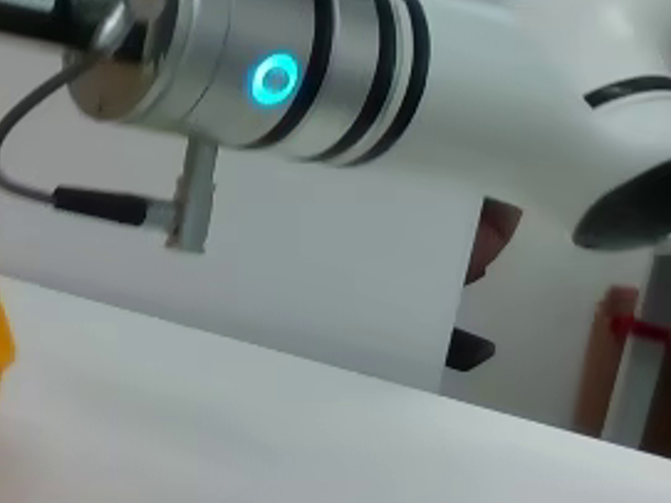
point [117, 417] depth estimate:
67.8 cm.
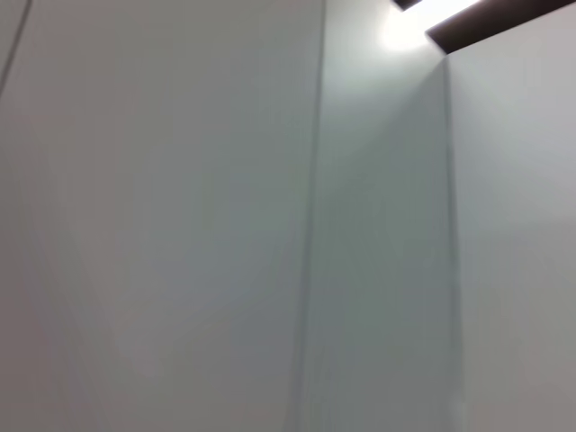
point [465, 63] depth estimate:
112.8 cm.
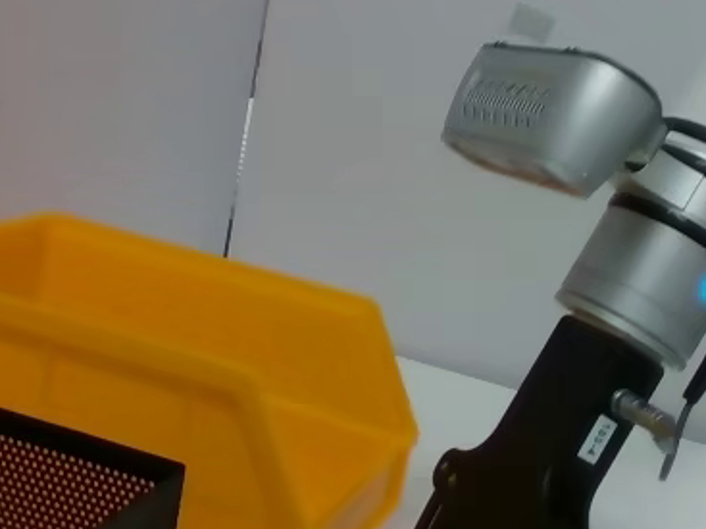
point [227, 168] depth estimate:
90.2 cm.
